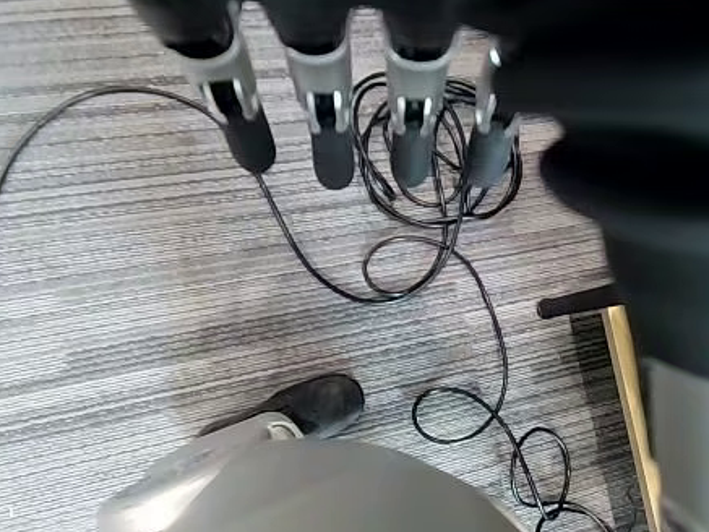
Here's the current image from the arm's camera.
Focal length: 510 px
Q: What's the depth of the surface at [289, 151] in this frame, in inches? Reply in plain English.
A: About 24.6 inches from the camera.
Q: Give me the depth of the surface at [565, 171]. (Unit: inches) Reply in plain English.
A: 2.6 inches from the camera.
Q: please estimate depth for the surface at [446, 318]
(Unit: inches) Reply in plain English.
A: The surface at [446, 318] sits about 24.6 inches away.
Q: Is the surface at [64, 59] more distant from the camera than 40 inches?
A: no
Q: Need depth of the surface at [104, 406] from the camera. (Unit: inches) Reply in plain English.
A: 21.1 inches from the camera.
Q: dist the surface at [446, 318] to the surface at [64, 59], in inches? Reply in plain English.
A: About 20.2 inches apart.
Q: Range to the surface at [161, 151], in inches? Reply in plain English.
A: It's roughly 23.5 inches from the lens.
Q: Tell me the distance between the camera and the surface at [344, 263]. (Unit: inches) Reply in plain English.
A: Around 24.2 inches.
